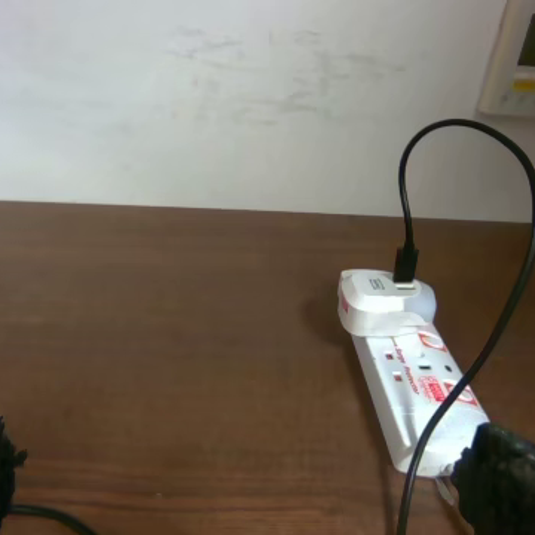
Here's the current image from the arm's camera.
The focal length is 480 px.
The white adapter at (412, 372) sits 266mm from the gripper's fingertips.
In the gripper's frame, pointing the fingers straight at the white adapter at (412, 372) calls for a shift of 116mm right and 132mm down.
